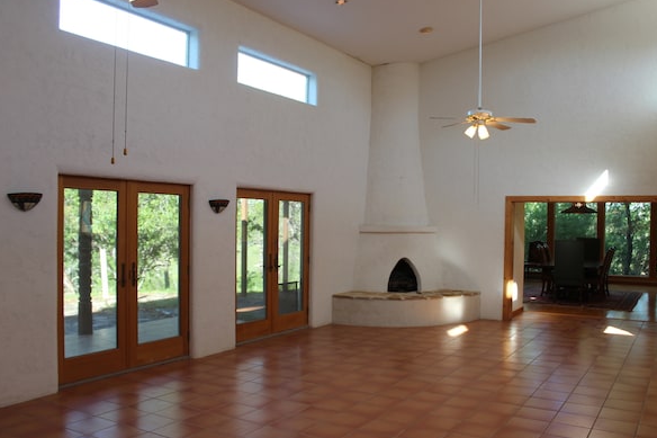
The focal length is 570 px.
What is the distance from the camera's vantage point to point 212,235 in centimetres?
649

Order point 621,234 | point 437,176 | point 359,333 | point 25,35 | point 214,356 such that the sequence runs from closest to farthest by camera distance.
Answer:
point 25,35
point 214,356
point 359,333
point 437,176
point 621,234

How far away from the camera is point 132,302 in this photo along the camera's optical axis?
5731 mm

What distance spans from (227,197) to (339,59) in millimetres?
3160

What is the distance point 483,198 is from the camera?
901 cm

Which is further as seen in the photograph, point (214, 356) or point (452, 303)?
point (452, 303)

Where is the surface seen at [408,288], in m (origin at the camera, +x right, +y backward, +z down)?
(1.27, -9.04, 1.10)

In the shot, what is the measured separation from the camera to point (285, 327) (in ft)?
25.5

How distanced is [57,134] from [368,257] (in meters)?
5.11

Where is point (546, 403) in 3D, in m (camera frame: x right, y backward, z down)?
(1.84, -4.81, 1.56)

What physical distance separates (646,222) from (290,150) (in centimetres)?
1079

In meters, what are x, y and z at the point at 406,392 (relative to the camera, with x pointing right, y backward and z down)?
(0.71, -5.14, 1.56)

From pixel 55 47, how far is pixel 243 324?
12.2ft

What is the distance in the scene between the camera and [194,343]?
6.30 meters

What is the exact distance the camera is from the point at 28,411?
14.9ft

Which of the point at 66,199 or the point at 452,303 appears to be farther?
the point at 452,303

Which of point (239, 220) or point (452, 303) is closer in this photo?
point (239, 220)

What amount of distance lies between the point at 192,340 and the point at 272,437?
8.26ft

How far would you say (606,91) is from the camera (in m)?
8.10

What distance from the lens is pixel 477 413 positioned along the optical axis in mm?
4543

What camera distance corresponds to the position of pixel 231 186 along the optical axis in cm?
671

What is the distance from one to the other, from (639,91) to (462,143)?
2535 mm

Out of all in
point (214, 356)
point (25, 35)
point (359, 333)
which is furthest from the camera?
point (359, 333)
